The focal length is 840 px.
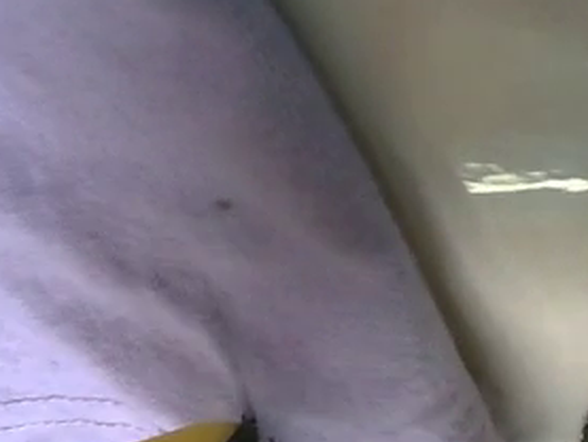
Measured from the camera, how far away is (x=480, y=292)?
0.267 feet

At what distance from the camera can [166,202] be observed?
3.10 inches

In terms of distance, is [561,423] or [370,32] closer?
[370,32]

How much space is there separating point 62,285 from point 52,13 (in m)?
0.039

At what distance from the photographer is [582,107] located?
58mm

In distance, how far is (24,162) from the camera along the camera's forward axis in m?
0.083

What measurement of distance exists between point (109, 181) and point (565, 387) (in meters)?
0.052

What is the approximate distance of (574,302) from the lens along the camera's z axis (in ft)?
0.250

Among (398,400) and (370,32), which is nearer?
(370,32)

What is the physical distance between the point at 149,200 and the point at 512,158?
34 mm

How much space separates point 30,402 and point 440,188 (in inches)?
3.12

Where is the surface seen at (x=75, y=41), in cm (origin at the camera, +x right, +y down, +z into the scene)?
(-1.7, -1.4, 6.8)

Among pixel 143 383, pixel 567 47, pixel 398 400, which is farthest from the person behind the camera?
pixel 143 383

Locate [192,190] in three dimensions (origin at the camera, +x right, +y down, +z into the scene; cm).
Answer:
(-0.9, -0.3, 7.6)

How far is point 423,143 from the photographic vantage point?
0.068m

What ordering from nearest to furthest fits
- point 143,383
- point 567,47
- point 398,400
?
1. point 567,47
2. point 398,400
3. point 143,383

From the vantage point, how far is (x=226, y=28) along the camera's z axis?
62 mm

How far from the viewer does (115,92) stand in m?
0.070

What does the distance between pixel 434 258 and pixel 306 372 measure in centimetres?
1.9

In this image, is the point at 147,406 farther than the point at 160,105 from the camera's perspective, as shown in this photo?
Yes

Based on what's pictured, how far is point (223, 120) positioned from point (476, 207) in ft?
0.074

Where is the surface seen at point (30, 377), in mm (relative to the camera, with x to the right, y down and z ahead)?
(-35, 21, 120)

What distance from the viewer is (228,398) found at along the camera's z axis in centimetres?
9.9
